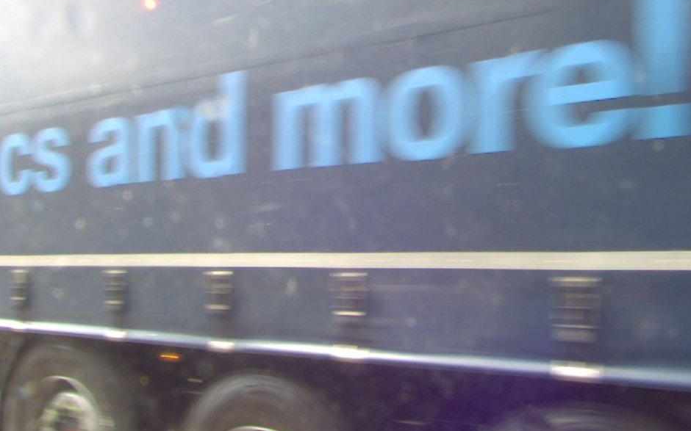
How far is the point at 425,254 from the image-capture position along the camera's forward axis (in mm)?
2249

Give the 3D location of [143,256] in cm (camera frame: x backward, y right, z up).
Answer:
(-313, -85, -18)

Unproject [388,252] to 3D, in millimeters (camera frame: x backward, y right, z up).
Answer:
(-2397, 147, -122)

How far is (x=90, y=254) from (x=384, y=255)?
5.43ft

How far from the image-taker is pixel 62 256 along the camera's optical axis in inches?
137

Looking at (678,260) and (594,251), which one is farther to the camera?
(594,251)

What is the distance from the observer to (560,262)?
1.98 m

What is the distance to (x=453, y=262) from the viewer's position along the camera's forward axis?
218cm

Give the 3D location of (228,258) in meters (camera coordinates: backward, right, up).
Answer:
(-2.78, -0.44, -0.16)

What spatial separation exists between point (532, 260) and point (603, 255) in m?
0.20

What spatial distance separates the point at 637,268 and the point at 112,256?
227cm

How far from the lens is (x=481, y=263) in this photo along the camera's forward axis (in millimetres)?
2134

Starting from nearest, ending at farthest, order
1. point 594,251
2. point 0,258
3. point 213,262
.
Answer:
1. point 594,251
2. point 213,262
3. point 0,258

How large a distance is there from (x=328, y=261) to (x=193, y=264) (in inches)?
28.3

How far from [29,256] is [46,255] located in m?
0.14

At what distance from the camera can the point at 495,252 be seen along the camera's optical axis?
6.95 feet

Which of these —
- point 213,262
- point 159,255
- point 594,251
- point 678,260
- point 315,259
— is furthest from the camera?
point 159,255

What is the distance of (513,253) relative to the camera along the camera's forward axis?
2.05 m

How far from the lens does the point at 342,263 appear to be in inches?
96.5

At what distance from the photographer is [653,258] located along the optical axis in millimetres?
1863

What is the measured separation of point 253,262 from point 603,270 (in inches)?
50.1

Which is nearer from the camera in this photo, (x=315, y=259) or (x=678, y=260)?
(x=678, y=260)
